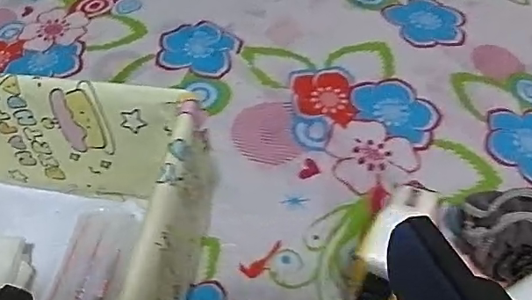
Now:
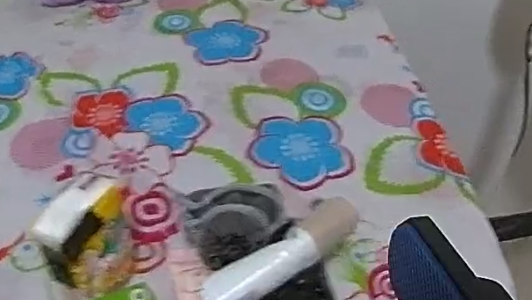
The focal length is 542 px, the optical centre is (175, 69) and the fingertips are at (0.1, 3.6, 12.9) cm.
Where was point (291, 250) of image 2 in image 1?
out of view
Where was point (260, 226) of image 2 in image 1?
out of view
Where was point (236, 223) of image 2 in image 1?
[530, 234]
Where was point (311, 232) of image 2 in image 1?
out of view
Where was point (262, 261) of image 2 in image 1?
out of view
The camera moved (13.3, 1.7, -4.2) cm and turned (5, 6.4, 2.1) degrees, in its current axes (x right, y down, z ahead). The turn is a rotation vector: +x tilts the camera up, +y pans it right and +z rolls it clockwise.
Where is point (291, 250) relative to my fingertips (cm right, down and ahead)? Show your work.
In image 1: out of view, so can't triangulate
Estimated depth ~ 26.2 cm
Right of the camera ~ 5.9 cm
Down from the camera ~ 9.2 cm
Offset = (right, down, depth) - fingertips = (5.9, 9.2, 26.2) - (0.1, 3.6, 12.9) = (5.8, 5.6, 13.3) cm
If I closed now, would that point be between the fingertips? no
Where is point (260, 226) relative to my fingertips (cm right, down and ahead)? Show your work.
In image 1: out of view, so can't triangulate
Estimated depth ~ 29.2 cm
Right of the camera ~ 4.8 cm
Down from the camera ~ 8.7 cm
Offset = (right, down, depth) - fingertips = (4.8, 8.7, 29.2) - (0.1, 3.6, 12.9) = (4.7, 5.1, 16.3) cm
If I closed now, would that point be between the fingertips? no
